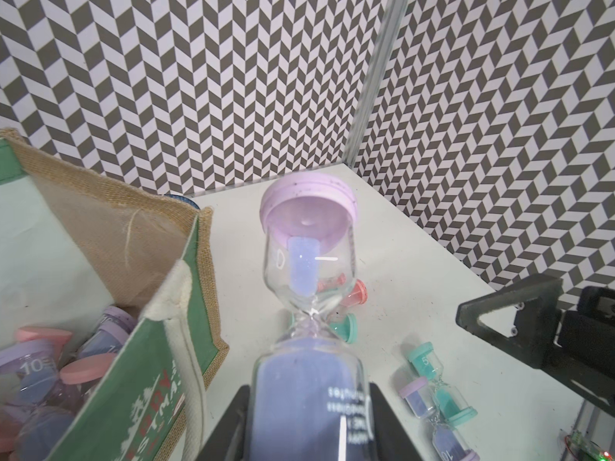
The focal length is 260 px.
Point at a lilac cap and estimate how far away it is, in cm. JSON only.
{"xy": [421, 381], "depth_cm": 35.4}
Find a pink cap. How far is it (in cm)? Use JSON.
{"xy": [27, 333], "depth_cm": 25.6}
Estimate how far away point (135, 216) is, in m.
0.224
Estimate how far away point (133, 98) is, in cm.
44.1
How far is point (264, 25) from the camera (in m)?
0.483
